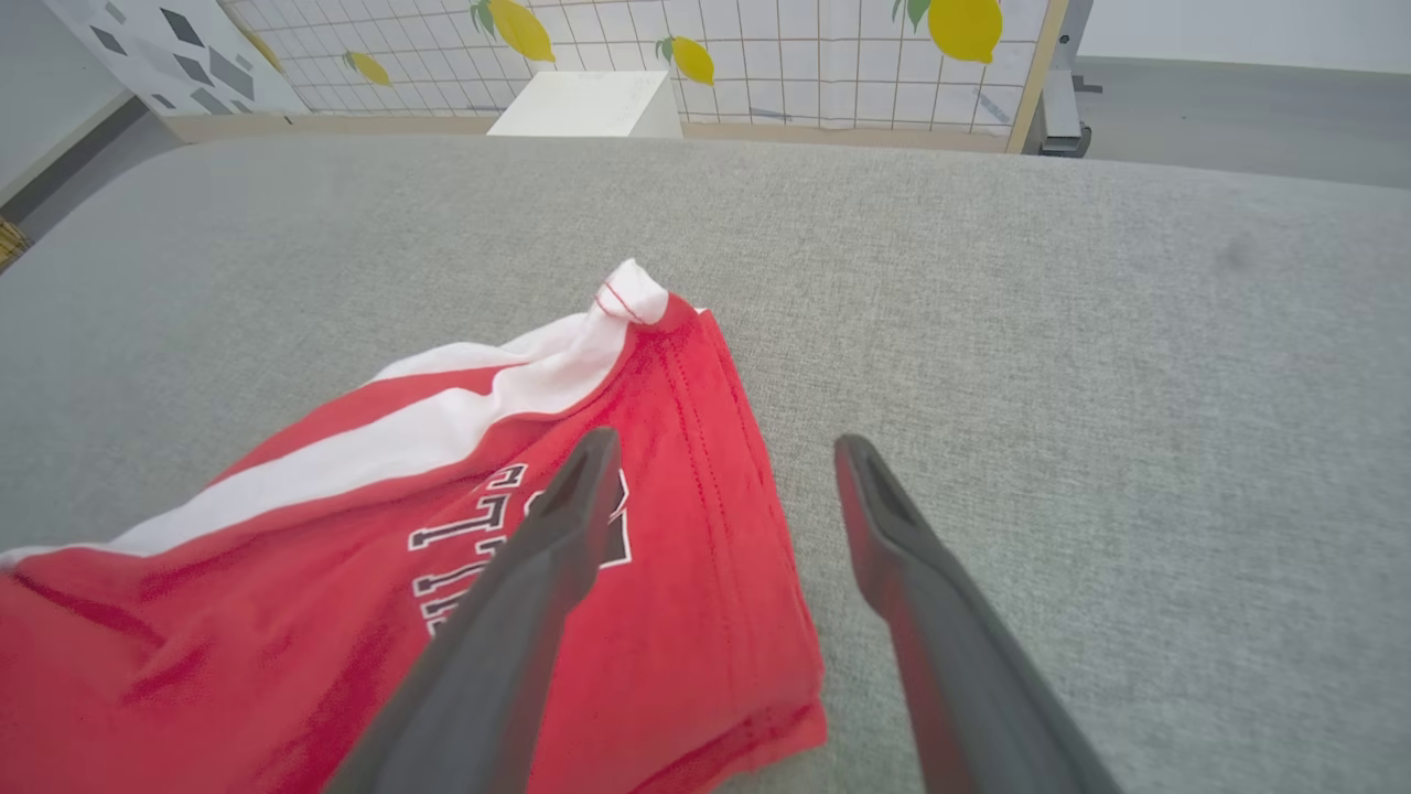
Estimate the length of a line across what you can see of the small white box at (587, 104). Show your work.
True span ≈ 24.0 cm
Edge pixels: (510, 104), (676, 104)
Apparent span = 676 - 510 = 166 px
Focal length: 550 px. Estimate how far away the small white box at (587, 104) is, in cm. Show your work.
Depth = focal length * true span / apparent span = 550 * 24.0 / 166 = 79.5 cm
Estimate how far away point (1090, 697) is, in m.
0.13
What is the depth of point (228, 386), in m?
0.24
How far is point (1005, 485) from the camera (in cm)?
16.0
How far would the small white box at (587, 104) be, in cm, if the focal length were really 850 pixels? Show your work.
Depth = focal length * true span / apparent span = 850 * 24.0 / 166 = 122.9 cm
